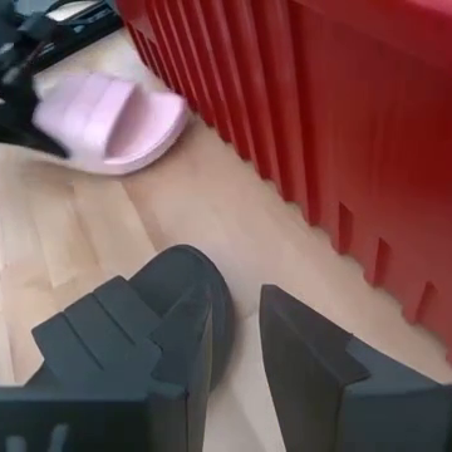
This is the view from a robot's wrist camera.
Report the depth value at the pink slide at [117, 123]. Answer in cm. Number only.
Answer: 37.7
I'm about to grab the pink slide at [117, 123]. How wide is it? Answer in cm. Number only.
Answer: 12.6
